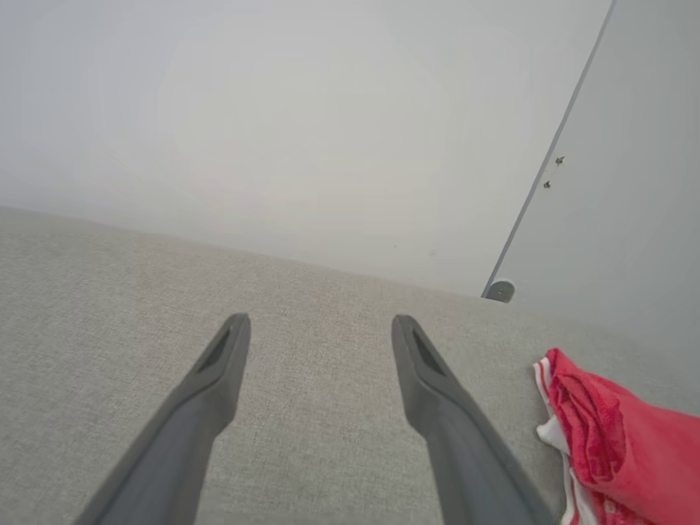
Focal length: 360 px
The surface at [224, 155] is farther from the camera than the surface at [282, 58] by 7.4cm.
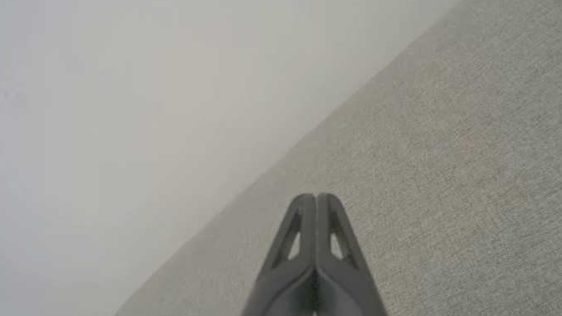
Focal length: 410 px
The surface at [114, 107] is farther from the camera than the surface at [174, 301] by 23.0cm.
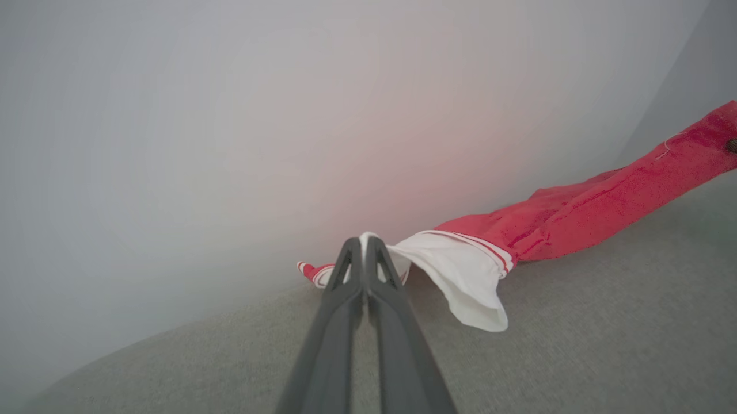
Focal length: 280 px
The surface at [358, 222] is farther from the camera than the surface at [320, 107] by 12.7cm.
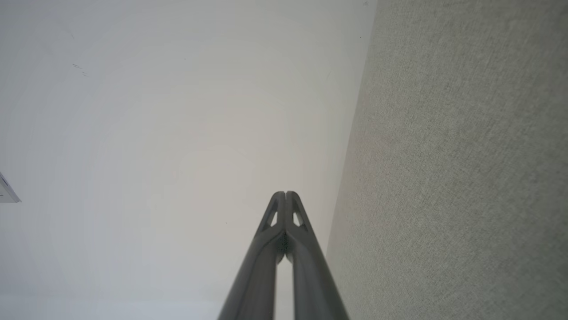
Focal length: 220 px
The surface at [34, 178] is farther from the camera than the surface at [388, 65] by 39.2cm.
